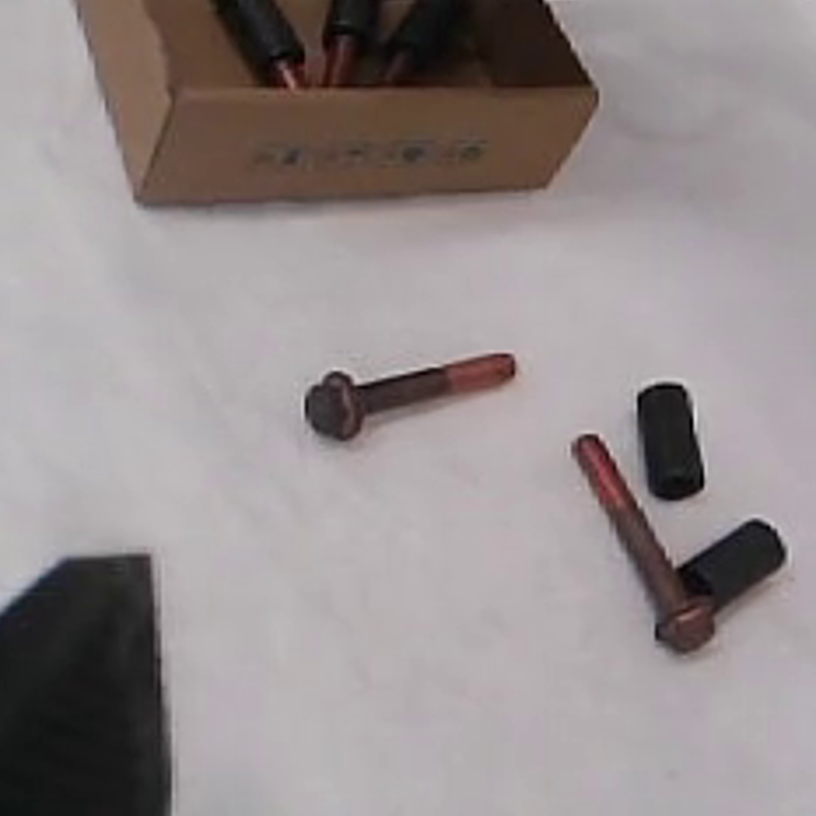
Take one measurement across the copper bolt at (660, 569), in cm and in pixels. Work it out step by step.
Real size ~ 7.3 cm
Edges: (602, 438), (695, 646)
Apparent size = sqrt((695 - 602)**2 + (646 - 438)**2) = 228 px
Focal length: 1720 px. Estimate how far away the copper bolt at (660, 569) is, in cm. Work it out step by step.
Depth = focal length * real size / apparent size = 1720 * 7.3 / 228 = 55.1 cm
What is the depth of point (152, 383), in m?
0.510
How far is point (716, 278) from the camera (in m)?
0.629
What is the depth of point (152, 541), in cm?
47.9
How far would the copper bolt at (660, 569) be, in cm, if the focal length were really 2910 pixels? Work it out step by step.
Depth = focal length * real size / apparent size = 2910 * 7.3 / 228 = 93.2 cm
